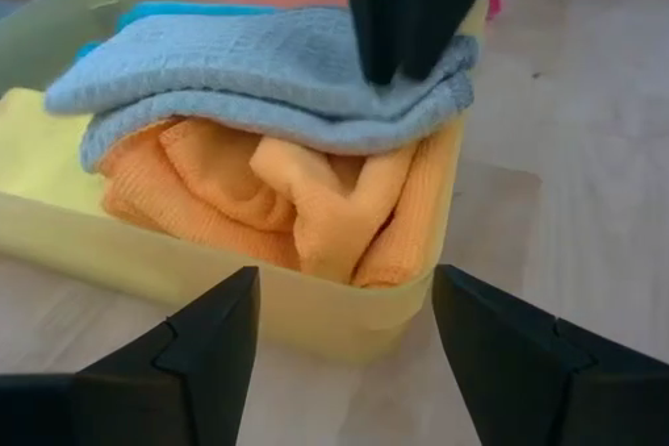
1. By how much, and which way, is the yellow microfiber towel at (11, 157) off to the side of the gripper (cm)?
17.4 cm left.
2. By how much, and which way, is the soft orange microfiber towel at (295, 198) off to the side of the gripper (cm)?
1.5 cm left.
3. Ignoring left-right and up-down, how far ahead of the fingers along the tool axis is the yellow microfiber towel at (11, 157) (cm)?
13.0 cm.
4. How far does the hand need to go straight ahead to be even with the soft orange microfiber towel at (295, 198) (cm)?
3.8 cm.
